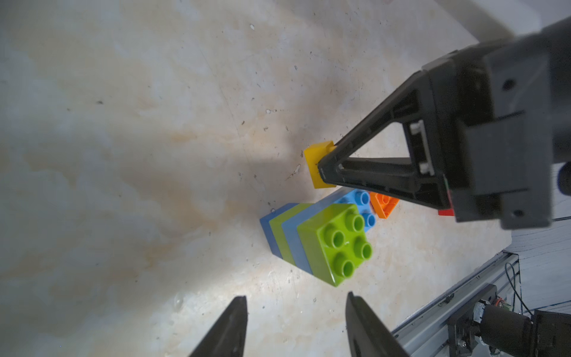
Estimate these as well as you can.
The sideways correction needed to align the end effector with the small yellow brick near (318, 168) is 1.9 cm right.
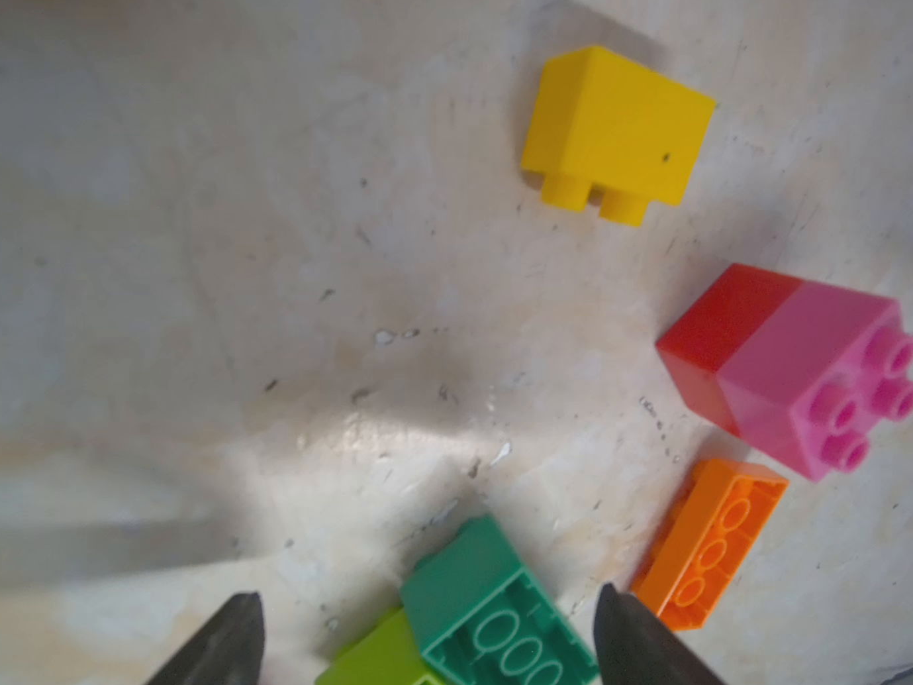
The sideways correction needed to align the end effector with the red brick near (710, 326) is 7.6 cm right.
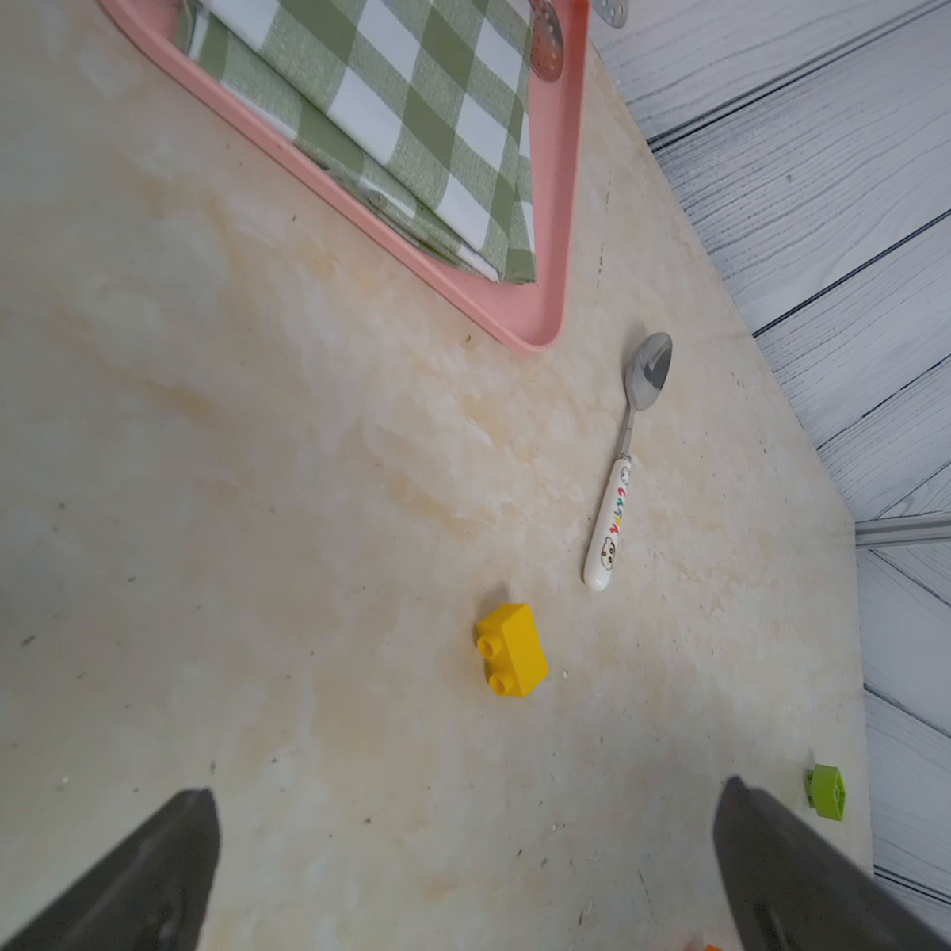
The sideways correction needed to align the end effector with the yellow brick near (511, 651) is 2.3 cm right.
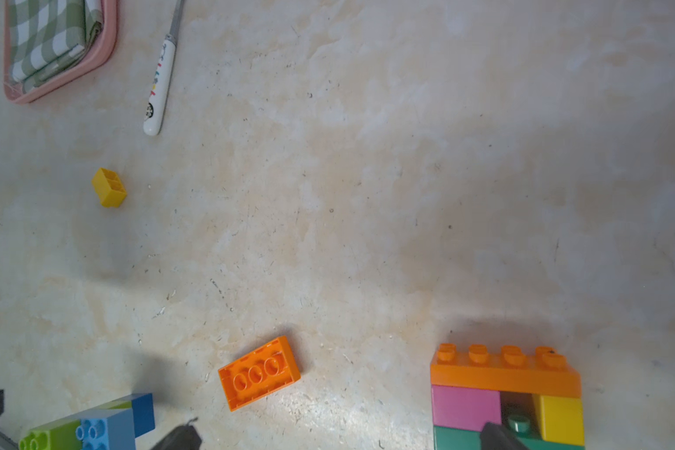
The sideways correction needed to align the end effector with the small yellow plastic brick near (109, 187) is 22.8 cm left.
